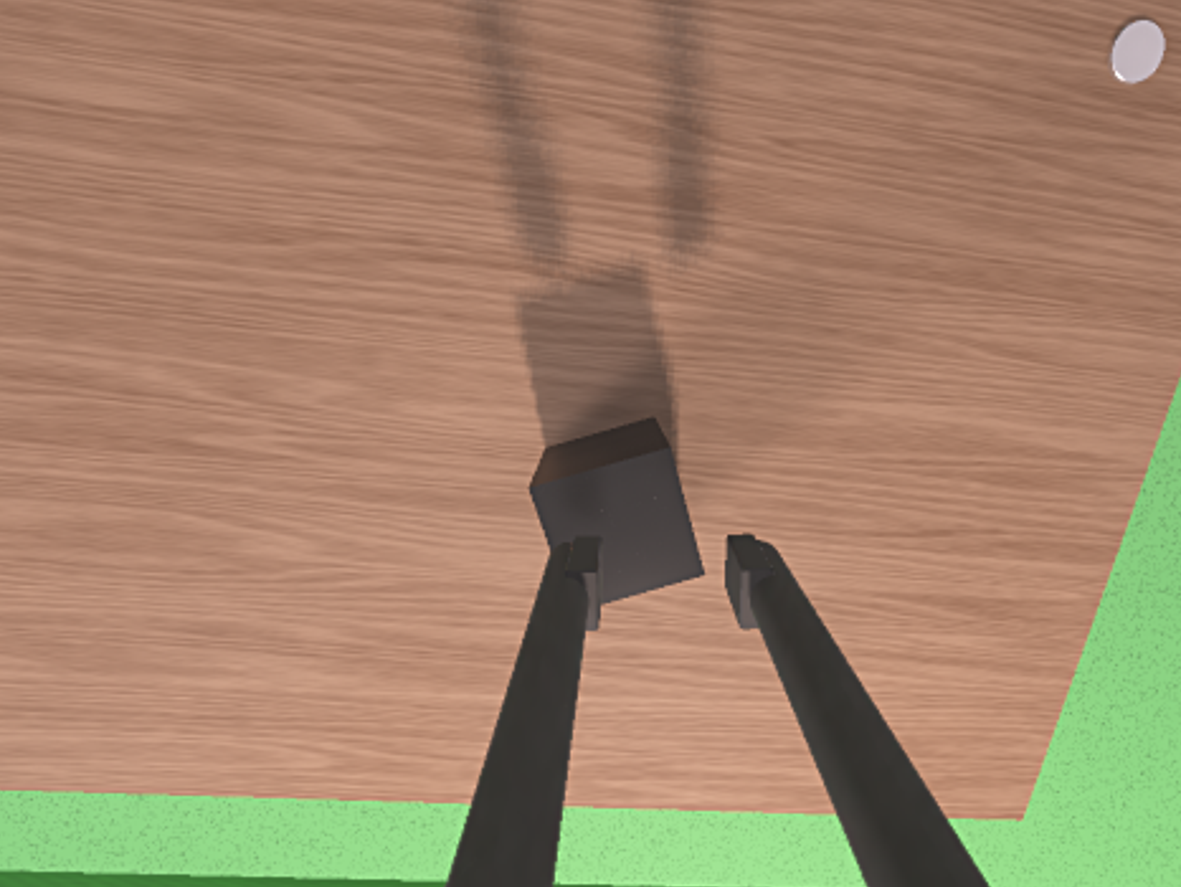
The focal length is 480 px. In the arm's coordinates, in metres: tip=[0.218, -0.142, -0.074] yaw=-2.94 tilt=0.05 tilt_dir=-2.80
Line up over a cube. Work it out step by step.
Cube: pixel (619, 505)
Where the gripper would land: (654, 524)
Offset right in the image ≈ -0.011 m
Offset up in the image ≈ 0.006 m
Image right, in the arm's axes = (cos(yaw), sin(yaw)) = (cos(-2.94), sin(-2.94)) = (-0.980, -0.200)
Image up, in the arm's axes = (-sin(yaw), cos(yaw)) = (0.200, -0.980)
Move = offset right * image right + offset up * image up = -0.011 * (-0.980, -0.200) + 0.006 * (0.200, -0.980) = (0.012, -0.004) m
Target = tip + move = (0.218, -0.142) + (0.012, -0.004) = (0.230, -0.146) m
Length of the move = sqrt(0.012^2 + (-0.004)^2) = 0.013 m
Lined up already (within 0.02 m)? 0.013 < 0.02, so yes
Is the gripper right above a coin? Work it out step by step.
Coin: pixel (1136, 51)
Where the gripper would land: (654, 524)
Offset right in the image ≈ 0.184 m
Offset up in the image ≈ 0.160 m
Image right, in the arm's axes = (cos(yaw), sin(yaw)) = (cos(-2.94), sin(-2.94)) = (-0.980, -0.200)
Image up, in the arm's axes = (-sin(yaw), cos(yaw)) = (0.200, -0.980)
Move = offset right * image right + offset up * image up = 0.184 * (-0.980, -0.200) + 0.160 * (0.200, -0.980) = (-0.148, -0.194) m
Target = tip + move = (0.218, -0.142) + (-0.148, -0.194) = (0.070, -0.336) m
Length of the move = sqrt((-0.148)^2 + (-0.194)^2) = 0.244 m
Lined up (within 0.02 m)? 0.244 >= 0.02, so no
